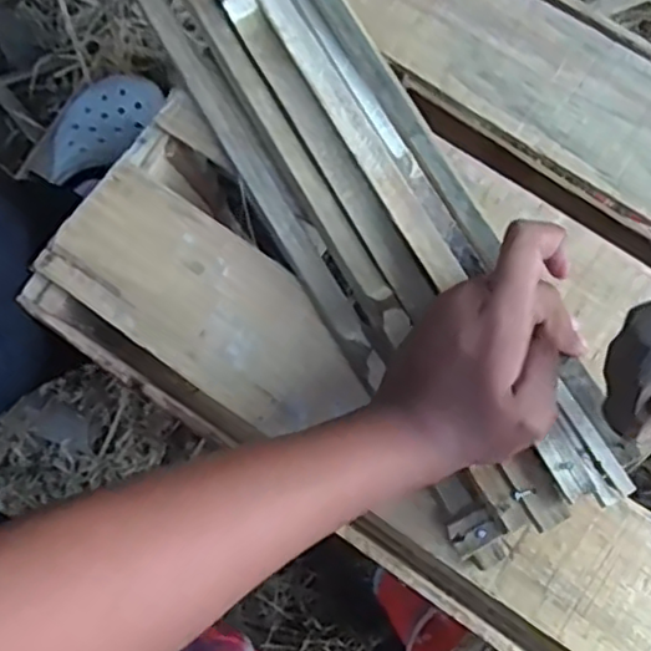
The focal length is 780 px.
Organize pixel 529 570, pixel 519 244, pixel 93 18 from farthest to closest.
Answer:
pixel 93 18
pixel 529 570
pixel 519 244

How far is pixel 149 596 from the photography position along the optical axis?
0.315m

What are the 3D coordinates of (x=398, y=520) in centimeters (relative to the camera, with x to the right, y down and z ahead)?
(4.4, 11.5, 45.2)

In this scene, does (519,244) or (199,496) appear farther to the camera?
(519,244)

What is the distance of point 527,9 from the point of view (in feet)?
1.670

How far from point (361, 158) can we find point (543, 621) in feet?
0.963

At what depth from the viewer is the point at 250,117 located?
0.514 m

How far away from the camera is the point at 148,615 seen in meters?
0.318

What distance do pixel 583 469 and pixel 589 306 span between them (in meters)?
0.104

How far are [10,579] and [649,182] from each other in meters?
0.403

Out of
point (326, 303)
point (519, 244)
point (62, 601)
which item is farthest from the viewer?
point (326, 303)

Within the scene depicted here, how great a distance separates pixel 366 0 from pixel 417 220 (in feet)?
0.537

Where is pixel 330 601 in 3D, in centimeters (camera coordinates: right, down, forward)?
(0.6, 26.8, 74.5)

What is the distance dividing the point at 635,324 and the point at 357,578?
1.585ft

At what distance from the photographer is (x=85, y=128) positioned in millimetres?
857

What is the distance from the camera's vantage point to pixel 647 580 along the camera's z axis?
41.7cm

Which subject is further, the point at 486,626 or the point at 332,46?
the point at 332,46

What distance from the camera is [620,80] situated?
1.590 feet

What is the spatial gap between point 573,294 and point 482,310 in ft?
0.357

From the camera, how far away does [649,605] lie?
16.31 inches

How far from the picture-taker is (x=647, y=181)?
0.470 m

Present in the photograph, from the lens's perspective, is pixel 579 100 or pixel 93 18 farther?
pixel 93 18

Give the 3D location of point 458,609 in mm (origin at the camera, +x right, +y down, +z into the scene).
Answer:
(77, 163, 433)
